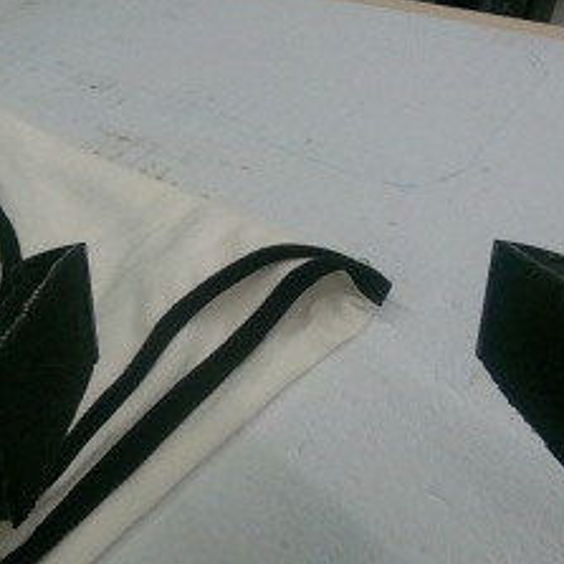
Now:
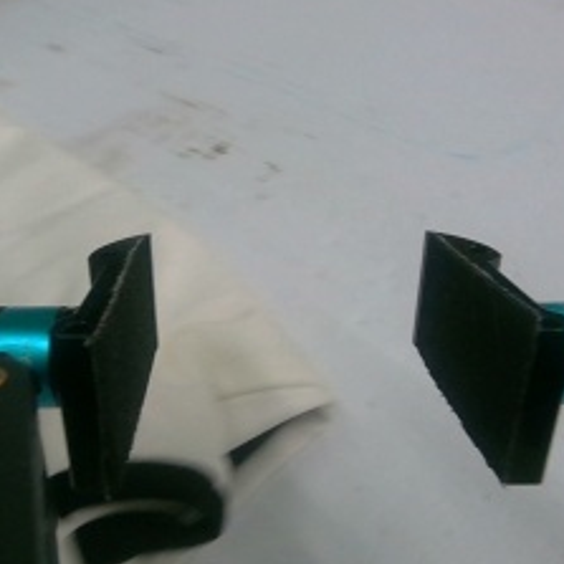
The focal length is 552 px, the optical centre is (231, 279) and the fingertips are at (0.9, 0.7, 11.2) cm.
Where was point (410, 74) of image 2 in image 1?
[348, 106]
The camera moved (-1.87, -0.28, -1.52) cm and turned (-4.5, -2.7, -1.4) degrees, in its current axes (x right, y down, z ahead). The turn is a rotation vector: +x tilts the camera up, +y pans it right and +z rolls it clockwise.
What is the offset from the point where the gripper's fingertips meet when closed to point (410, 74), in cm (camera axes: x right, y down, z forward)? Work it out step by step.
Same point in image 1: (348, 106)
Lens distortion: small
Corrected for the turn = (348, 106) rotated by (4.5, 2.7, 1.4) degrees = (384, 58)
Parallax in x = 384 - 410 = -26 px
Pixels from centre = 384 - 231 = 153 px
Depth = (focal length × move right - pixels from centre × move ahead) / parallax = (552 × (-1.87) - 153 × (-1.52)) / (-26) = (-1032.24 - (-232.56)) / (-26) = -799.68 / (-26) = 30.8 cm
Right of the camera = (x - centre x) × depth / focal length = (410 - 231) × 30.8 / 552 = 10.0 cm
Down from the camera = (y - centre y) × depth / focal length = (74 - 279) × 30.8 / 552 = -11.4 cm
Offset = (right, down, depth) - fingertips = (10.0, -11.4, 30.8) - (0.9, 0.7, 11.2) = (9.1, -12.1, 19.6) cm
Is that point where the fingertips would close? no
